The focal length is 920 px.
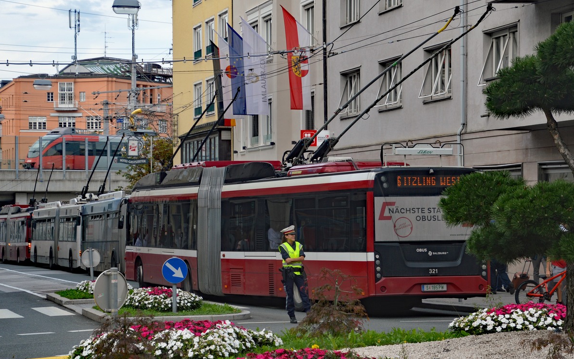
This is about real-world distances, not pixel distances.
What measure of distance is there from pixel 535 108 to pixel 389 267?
23.4 feet

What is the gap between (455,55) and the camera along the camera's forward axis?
25.7 m

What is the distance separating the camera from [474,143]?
2464cm

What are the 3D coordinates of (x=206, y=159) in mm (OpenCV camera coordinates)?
(-3952, -994, 45353)

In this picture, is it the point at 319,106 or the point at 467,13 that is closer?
the point at 467,13

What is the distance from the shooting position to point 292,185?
1827 centimetres

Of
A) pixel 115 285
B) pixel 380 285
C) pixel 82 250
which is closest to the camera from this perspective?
pixel 115 285

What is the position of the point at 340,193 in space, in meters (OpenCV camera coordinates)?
(0.98, 0.26, 16.85)

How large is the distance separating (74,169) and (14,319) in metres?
51.6

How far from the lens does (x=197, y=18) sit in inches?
1874

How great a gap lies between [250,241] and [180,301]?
2.59 metres

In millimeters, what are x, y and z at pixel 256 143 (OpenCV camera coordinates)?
(-1313, -1563, 39964)

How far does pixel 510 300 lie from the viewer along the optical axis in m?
18.9

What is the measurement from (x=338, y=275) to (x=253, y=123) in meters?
27.8

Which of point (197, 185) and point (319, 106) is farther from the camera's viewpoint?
point (319, 106)

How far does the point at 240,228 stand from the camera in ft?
65.6

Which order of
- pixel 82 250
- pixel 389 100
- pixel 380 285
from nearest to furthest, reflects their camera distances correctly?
pixel 380 285
pixel 389 100
pixel 82 250

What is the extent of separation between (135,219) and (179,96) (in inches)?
972

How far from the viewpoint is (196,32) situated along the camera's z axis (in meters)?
47.9

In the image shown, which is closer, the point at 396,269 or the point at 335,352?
the point at 335,352

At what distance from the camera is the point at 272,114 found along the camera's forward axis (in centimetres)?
3775

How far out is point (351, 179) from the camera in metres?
16.6

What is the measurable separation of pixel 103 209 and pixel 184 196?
42.0ft
